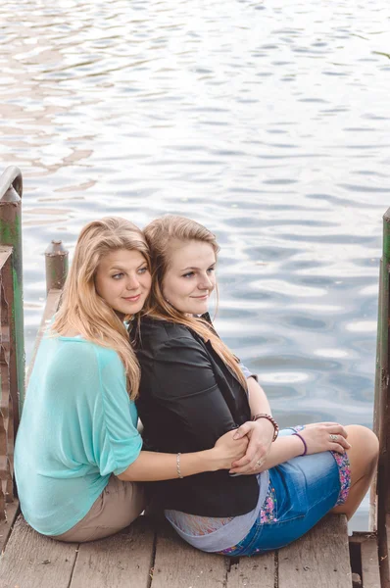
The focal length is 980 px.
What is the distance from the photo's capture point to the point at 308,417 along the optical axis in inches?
229

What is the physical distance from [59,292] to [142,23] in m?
15.4

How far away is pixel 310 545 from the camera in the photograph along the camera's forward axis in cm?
327

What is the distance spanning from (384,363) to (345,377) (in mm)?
2809

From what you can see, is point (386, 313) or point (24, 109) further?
point (24, 109)

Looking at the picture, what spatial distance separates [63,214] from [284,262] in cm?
248

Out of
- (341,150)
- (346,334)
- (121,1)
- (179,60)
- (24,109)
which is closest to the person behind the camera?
(346,334)

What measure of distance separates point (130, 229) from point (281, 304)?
435 cm

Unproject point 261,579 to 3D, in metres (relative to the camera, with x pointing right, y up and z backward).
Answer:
(0.21, -0.90, -3.10)

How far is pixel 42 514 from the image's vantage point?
10.4ft

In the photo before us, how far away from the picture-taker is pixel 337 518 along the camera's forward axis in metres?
3.41

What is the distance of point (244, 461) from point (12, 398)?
1.02 meters

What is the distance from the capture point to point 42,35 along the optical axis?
1830 cm

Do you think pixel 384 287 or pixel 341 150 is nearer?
pixel 384 287

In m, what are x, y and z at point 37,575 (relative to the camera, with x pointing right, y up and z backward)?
(-0.50, -0.89, -3.10)

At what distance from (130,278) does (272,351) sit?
144 inches

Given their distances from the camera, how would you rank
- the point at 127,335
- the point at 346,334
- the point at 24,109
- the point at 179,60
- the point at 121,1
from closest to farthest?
the point at 127,335
the point at 346,334
the point at 24,109
the point at 179,60
the point at 121,1

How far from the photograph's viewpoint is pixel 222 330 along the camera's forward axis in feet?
22.8

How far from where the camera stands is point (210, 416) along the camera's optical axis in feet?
9.85

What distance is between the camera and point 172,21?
20.2m

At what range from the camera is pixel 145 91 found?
14.5m

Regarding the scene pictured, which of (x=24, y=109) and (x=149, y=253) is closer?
(x=149, y=253)

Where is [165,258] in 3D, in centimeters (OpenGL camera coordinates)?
(-10, 11, -315)
